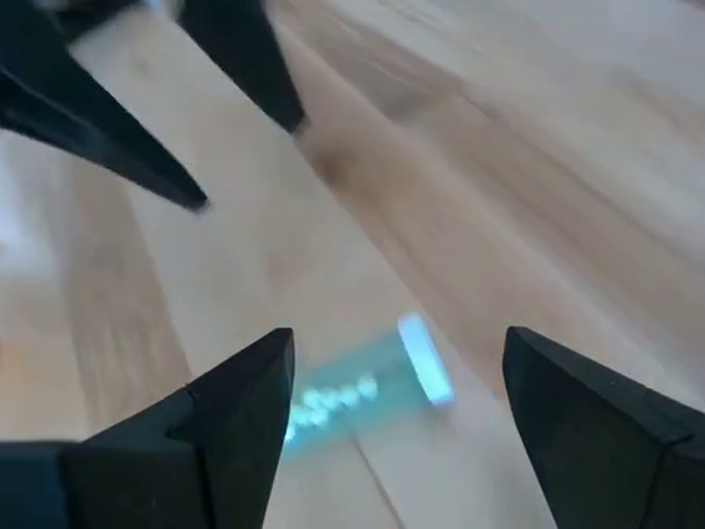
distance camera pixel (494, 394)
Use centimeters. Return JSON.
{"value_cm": 14.6}
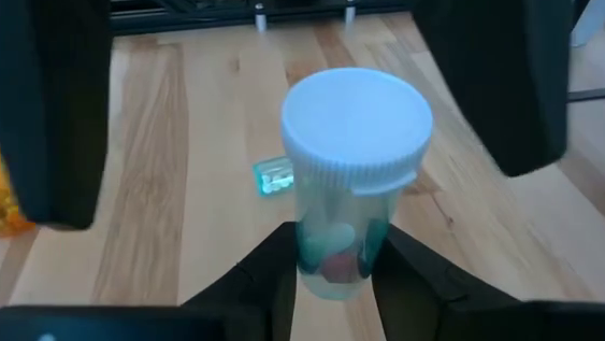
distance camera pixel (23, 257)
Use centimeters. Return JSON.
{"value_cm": 20.2}
